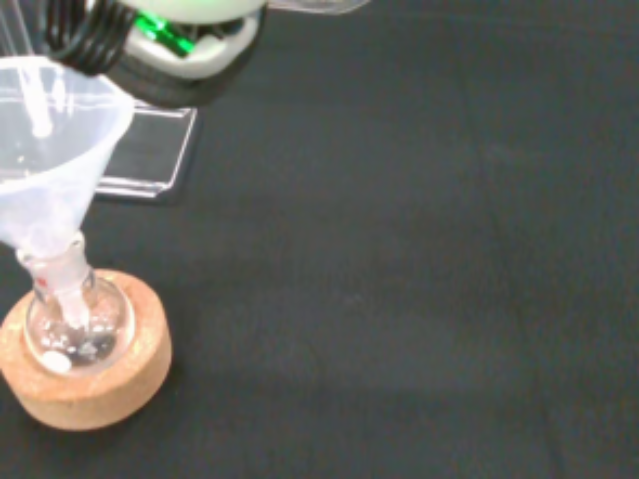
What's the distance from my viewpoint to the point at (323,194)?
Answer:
0.427 metres
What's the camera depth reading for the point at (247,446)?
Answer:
0.302 metres
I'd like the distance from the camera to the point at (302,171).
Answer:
0.442 metres
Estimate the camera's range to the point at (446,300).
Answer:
0.370 metres
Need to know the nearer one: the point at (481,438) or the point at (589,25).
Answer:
The point at (481,438)
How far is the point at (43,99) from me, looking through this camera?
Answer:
0.245 metres
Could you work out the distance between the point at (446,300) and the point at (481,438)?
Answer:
0.087 metres
